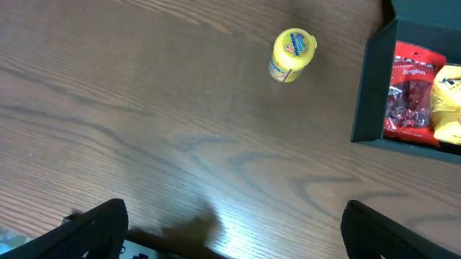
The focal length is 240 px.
Operator: Would the centre of the photo get closer to the box @ [425, 25] if the box @ [425, 25] were nudged slightly rightward?
A: no
B: yes
Robot: A
Operator: After a horizontal flip of this photo, the gripper would be on which side of the yellow crinkled foil snack packet @ [445, 94]: left or right?
A: left
B: right
Robot: B
Operator: Quick one, camera's view: which side of the yellow crinkled foil snack packet @ [445, 94] is farther from the gripper, left or right?
A: right
B: left
Robot: A
